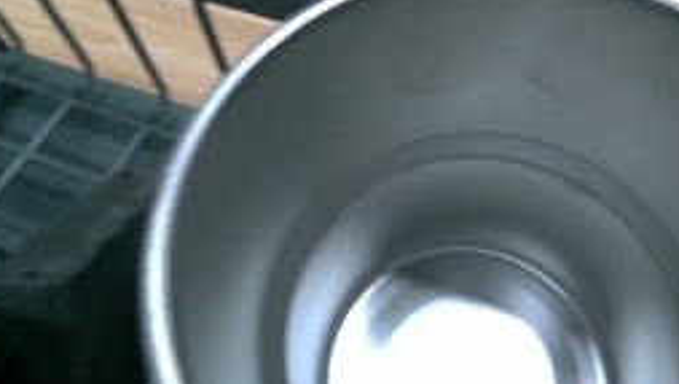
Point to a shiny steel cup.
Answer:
(532, 224)

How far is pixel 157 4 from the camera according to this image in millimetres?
272

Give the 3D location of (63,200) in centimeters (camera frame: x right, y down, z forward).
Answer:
(-8.4, 0.2, 18.8)

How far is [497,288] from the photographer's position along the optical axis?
111 mm

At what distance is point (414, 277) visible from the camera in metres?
0.114

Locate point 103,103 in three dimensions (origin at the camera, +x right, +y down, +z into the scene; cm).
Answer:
(-7.5, -2.9, 19.4)

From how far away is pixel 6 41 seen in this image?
8.00 inches

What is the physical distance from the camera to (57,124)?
19.0 centimetres

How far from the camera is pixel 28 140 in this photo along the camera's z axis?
193mm

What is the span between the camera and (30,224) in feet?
0.614

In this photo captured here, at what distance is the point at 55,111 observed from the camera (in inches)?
7.59

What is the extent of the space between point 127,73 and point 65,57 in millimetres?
31
